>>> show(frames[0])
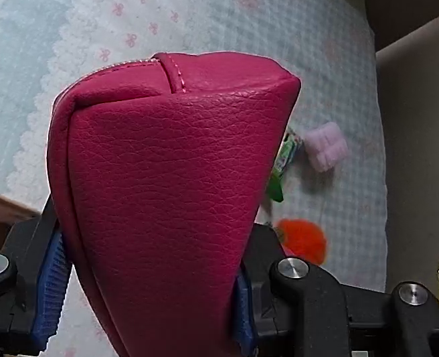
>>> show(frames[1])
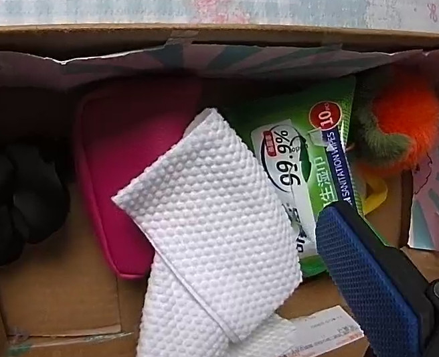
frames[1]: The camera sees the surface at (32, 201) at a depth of 18 cm.
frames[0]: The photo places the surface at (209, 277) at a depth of 9 cm.
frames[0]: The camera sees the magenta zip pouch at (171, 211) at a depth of 9 cm.
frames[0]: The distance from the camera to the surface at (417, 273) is 72 cm.
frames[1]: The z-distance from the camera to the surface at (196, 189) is 18 cm.
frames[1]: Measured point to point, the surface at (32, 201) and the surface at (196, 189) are 8 cm apart.
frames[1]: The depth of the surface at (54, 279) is 23 cm.
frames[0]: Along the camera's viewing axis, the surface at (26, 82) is 36 cm out.
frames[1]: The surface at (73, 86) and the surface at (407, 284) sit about 17 cm from each other.
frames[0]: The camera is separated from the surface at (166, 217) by 9 cm.
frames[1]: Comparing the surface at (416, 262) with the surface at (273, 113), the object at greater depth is the surface at (416, 262).
